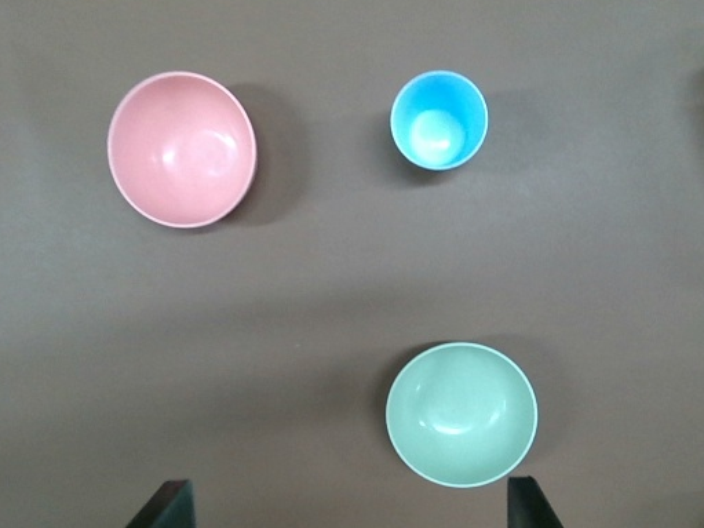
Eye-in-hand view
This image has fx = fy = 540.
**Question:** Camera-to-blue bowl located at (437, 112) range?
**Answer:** about 19.5 in

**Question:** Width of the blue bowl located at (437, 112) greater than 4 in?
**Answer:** no

